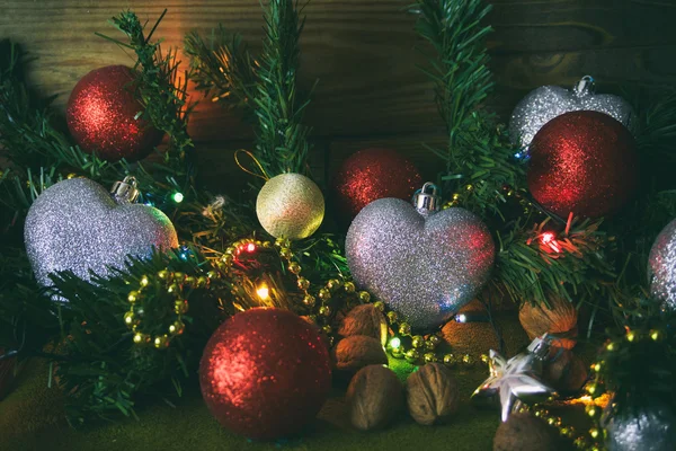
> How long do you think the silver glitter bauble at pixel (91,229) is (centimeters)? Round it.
9
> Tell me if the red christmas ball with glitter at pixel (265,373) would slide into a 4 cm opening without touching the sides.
no
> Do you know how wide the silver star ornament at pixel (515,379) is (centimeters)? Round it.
5
